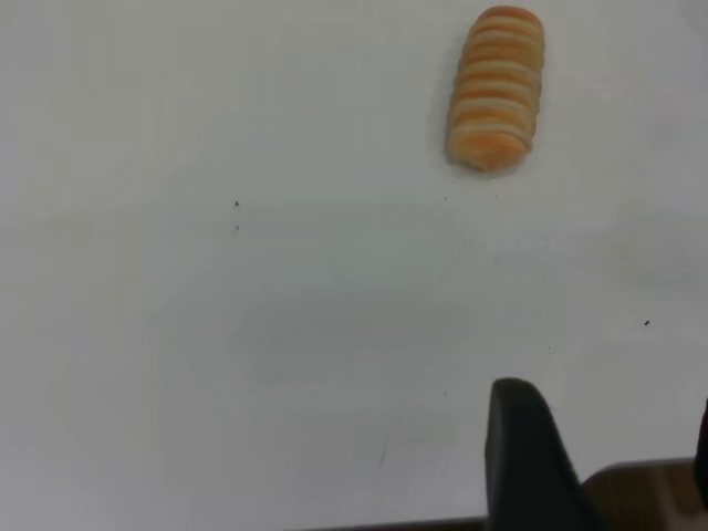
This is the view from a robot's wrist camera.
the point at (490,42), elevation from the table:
39 millimetres
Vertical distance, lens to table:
426 millimetres
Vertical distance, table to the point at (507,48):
41 millimetres
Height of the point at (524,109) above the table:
38 millimetres
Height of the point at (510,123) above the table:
39 millimetres
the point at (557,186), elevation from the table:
0 millimetres
